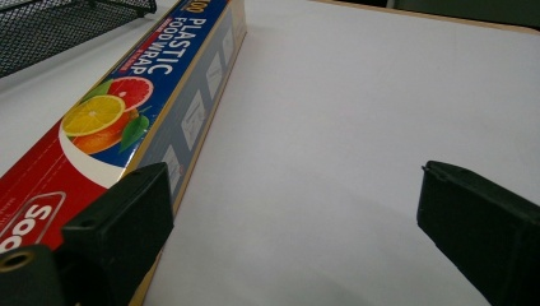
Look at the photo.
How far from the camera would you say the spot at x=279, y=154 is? It's roughly 0.190 meters from the lens.
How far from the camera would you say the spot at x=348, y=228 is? It's roughly 0.152 meters from the lens.
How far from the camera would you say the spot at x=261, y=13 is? It's roughly 0.374 meters from the lens.
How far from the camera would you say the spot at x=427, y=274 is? It's roughly 0.136 meters from the lens.
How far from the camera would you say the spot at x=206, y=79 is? It's roughly 0.197 meters from the lens.
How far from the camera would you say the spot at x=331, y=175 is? It's roughly 0.177 meters from the lens.
